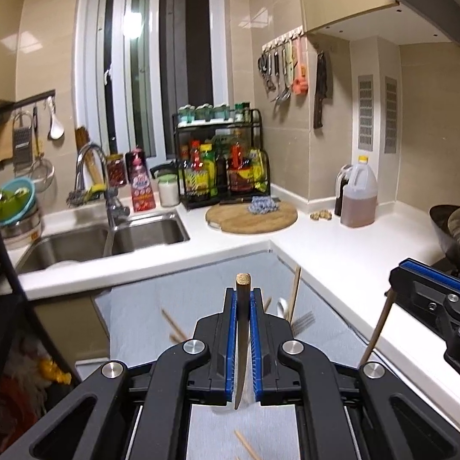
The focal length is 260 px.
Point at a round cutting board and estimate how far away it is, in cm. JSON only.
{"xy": [233, 219], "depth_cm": 95.7}
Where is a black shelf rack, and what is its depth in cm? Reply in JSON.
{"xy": [206, 130], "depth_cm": 114.8}
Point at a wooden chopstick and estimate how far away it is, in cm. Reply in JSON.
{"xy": [251, 452], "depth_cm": 28.5}
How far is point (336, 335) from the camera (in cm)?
49.9
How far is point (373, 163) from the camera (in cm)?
89.0
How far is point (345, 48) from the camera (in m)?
0.790
